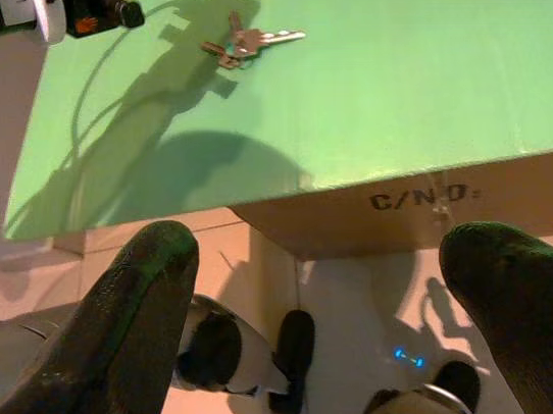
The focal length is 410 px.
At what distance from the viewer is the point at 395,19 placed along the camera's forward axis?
0.260 meters

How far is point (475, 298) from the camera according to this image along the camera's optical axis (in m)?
0.087

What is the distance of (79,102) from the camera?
0.368m

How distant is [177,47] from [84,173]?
0.125 metres

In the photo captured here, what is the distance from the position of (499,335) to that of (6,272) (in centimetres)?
121.7

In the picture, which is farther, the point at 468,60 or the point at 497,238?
the point at 468,60

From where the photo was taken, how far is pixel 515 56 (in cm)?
22.1

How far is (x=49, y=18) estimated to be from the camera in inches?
8.03

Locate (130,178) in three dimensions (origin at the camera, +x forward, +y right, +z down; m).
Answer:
(0.304, -0.106, -0.020)

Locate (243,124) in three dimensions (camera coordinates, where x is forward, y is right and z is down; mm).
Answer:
(280, -22, -55)

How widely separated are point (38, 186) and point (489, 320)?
0.355 metres

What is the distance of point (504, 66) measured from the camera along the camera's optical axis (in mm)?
221

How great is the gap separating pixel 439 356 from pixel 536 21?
1.667ft

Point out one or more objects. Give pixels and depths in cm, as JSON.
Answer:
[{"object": "cardboard box", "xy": [425, 207], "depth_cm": 47.1}]

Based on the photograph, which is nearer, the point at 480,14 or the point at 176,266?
the point at 176,266

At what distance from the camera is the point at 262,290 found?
75.1cm

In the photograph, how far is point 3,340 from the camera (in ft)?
0.893

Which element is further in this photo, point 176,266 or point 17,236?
point 17,236
